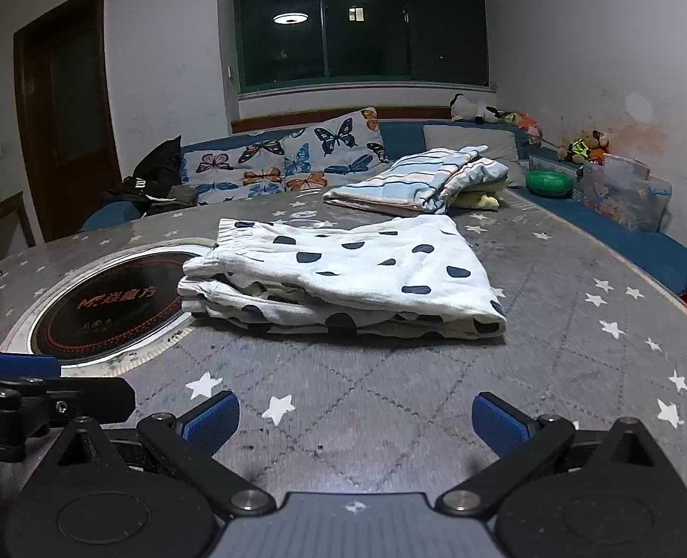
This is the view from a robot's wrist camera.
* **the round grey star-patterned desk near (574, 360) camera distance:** 21.0 centimeters.
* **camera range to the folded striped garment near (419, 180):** 47.9 centimeters.
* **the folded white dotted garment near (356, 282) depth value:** 24.2 centimeters.
